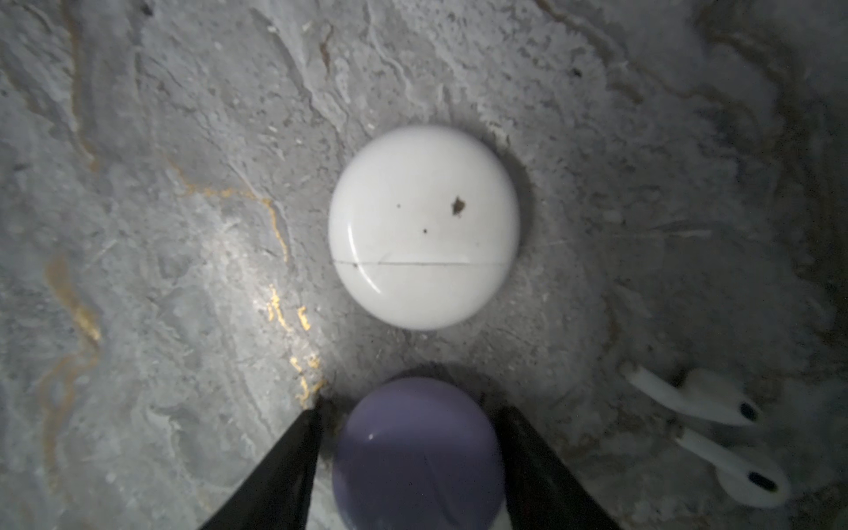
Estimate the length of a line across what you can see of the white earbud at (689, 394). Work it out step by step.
True size ≈ 1.3 cm
Edges: (685, 413), (696, 368)
Size in pixels = √((696 − 685)² + (413 − 368)²) = 46 px
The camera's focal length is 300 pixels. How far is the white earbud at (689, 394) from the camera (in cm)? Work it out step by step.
Distance from the camera = focal length × true size / size in pixels = 300 × 1.3 / 46 = 8.5 cm
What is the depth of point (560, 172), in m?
0.088
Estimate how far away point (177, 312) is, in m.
0.093
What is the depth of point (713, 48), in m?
0.084
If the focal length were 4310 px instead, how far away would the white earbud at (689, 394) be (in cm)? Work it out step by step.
Distance from the camera = focal length × true size / size in pixels = 4310 × 1.3 / 46 = 121.8 cm
